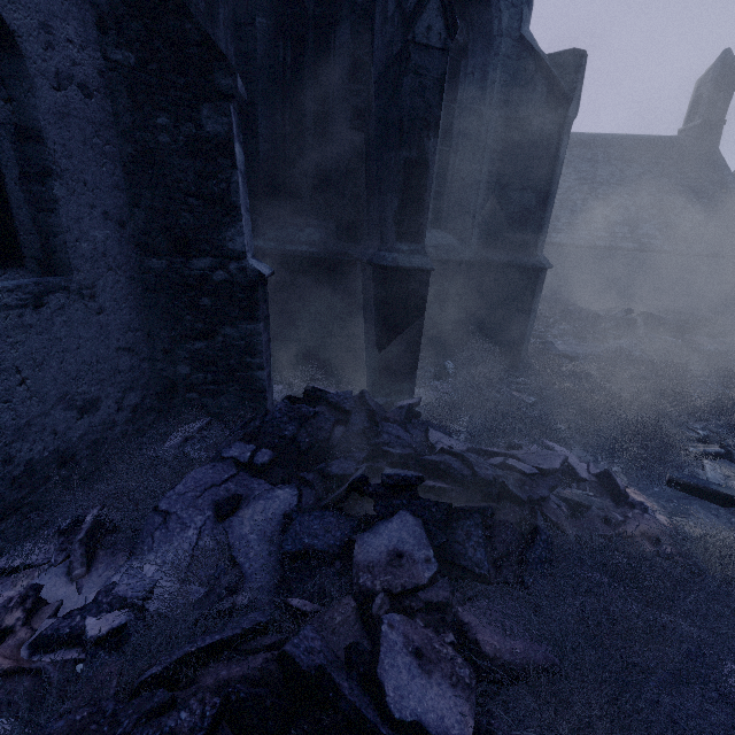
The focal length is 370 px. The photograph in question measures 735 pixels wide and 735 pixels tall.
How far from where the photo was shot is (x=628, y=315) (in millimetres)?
12172

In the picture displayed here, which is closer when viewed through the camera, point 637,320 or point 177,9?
point 177,9

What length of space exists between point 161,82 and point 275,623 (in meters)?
4.62

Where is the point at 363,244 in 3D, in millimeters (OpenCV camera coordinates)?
(-62, -1903, 5664)

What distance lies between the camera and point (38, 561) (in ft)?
9.45

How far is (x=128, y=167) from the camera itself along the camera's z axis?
11.8 feet

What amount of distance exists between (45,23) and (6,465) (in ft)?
11.0

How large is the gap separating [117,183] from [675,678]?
573cm

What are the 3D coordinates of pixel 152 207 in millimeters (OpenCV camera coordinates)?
(-2200, -1636, 3754)

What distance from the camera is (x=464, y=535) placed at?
2.78 metres

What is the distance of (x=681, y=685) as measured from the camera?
7.52 feet

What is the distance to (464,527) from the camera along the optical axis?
2812mm

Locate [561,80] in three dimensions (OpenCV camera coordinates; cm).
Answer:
(307, -455, 583)

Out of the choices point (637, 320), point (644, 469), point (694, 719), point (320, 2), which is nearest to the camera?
point (694, 719)

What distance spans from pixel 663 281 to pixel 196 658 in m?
23.2

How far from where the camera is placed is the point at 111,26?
319 cm

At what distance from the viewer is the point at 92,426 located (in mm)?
3582

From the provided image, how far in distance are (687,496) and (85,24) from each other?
759 centimetres

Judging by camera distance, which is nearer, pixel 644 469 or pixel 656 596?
pixel 656 596

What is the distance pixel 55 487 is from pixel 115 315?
5.48 ft

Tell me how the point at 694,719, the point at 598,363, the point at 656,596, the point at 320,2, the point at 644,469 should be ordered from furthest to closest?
the point at 598,363, the point at 320,2, the point at 644,469, the point at 656,596, the point at 694,719

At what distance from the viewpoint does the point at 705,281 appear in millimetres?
17953
